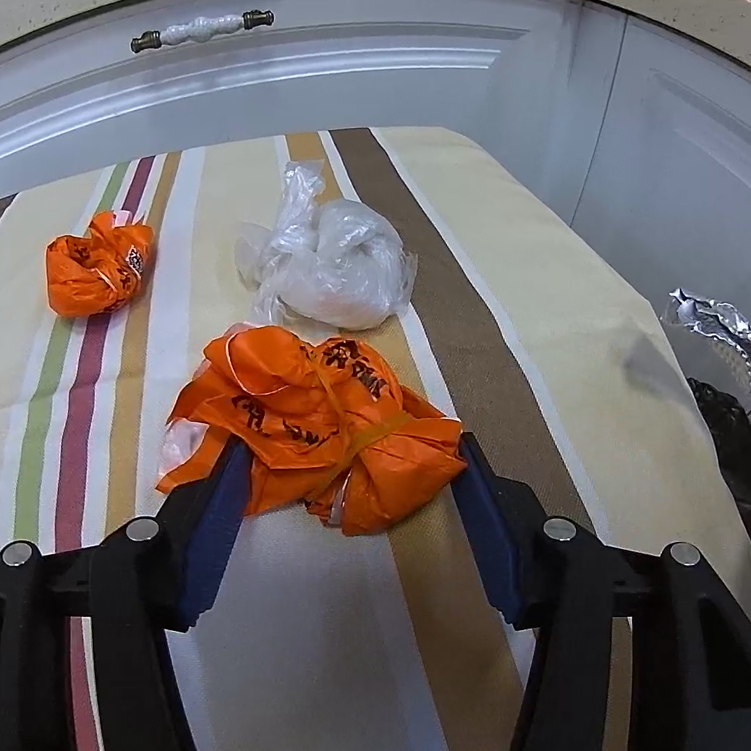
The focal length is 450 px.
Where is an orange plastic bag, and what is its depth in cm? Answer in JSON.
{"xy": [334, 433], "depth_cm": 10.6}
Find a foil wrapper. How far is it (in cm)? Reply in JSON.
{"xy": [712, 318], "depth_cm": 11.7}
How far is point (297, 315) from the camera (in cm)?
16.7
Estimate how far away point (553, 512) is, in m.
0.119
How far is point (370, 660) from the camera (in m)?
0.094
